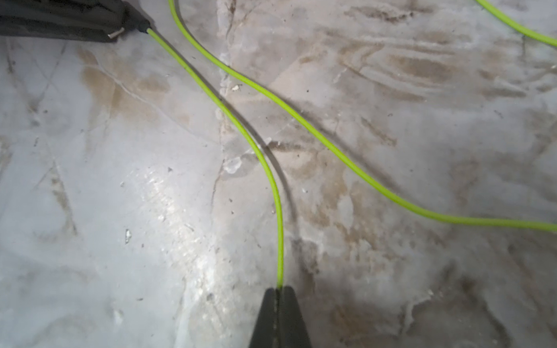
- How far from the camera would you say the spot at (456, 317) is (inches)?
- The camera is 4.3 inches from the spot at (456, 317).
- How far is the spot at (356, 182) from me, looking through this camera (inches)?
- Estimated at 4.6 inches.
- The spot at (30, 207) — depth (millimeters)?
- Looks like 131 millimeters.
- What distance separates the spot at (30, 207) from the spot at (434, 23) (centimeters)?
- I'd say 21.2 centimeters.
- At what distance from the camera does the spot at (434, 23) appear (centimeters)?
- The camera is 12.3 centimeters from the spot at (434, 23).
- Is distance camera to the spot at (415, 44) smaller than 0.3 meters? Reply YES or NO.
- YES
